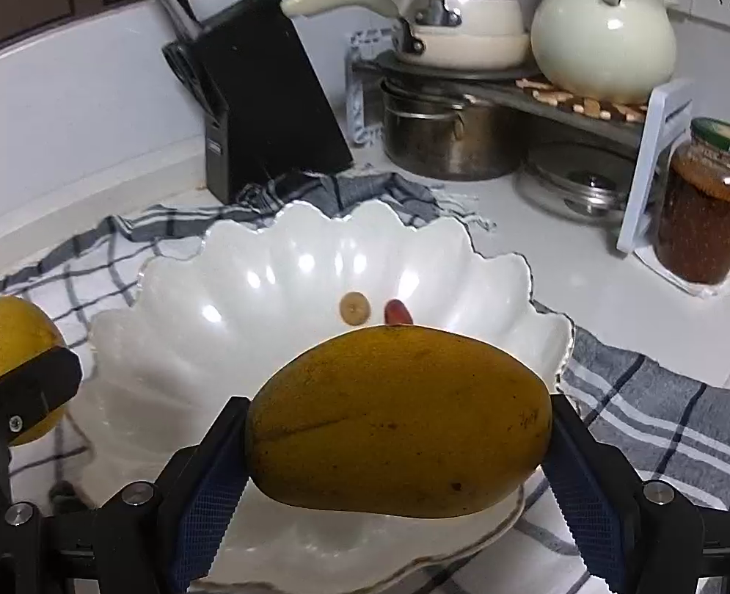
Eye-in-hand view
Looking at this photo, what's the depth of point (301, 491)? Looks like 9.7 centimetres.
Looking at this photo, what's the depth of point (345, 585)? Looks like 14.1 centimetres.
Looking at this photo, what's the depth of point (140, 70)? Looks like 44.7 centimetres.
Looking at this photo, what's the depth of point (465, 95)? Looks like 45.6 centimetres.
